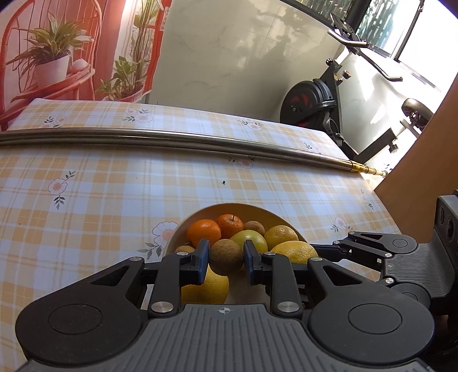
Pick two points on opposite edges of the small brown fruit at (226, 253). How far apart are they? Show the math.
Real size ≈ 2.4 cm
Edge pixels: (225, 276), (227, 239)
Size in the image = √((227 − 225)² + (276 − 239)²) = 37 px
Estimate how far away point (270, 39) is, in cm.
116.8
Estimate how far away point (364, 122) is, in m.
1.12
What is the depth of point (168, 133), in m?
0.34
